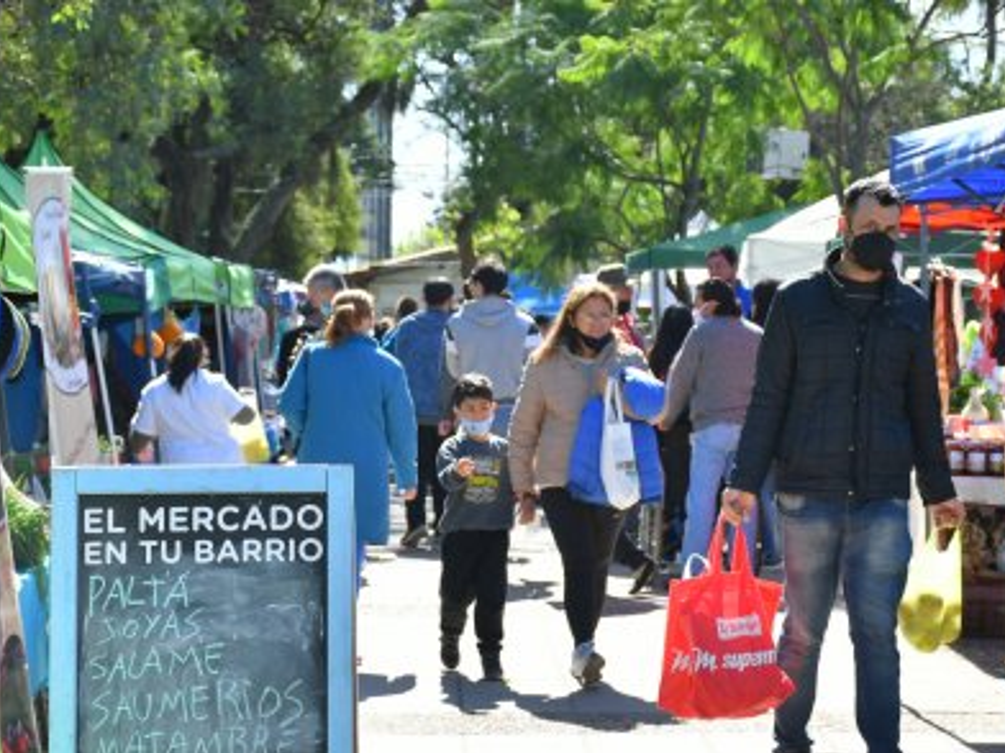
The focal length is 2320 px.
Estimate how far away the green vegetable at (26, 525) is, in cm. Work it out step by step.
Opposite edges: (11, 480), (23, 571)
Real span: about 33.7 cm
Span in pixels = sqrt((23 - 11)^2 + (571 - 480)^2) = 92 px
Depth = focal length * real span / span in pixels = 2320 * 33.7 / 92 = 849.8 cm
